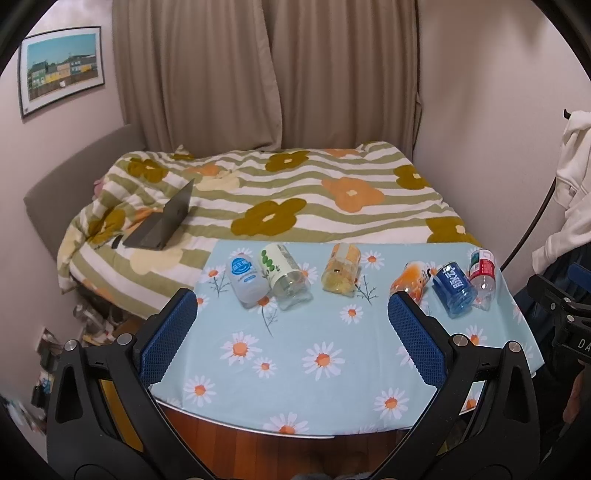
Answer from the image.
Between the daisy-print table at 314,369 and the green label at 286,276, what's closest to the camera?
The daisy-print table
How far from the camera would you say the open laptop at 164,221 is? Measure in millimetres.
745 mm
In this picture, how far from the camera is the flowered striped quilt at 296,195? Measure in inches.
38.7 in
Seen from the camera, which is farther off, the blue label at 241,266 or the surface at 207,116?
The surface at 207,116
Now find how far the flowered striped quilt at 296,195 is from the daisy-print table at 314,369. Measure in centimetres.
77.1 cm
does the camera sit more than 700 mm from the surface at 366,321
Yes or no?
No
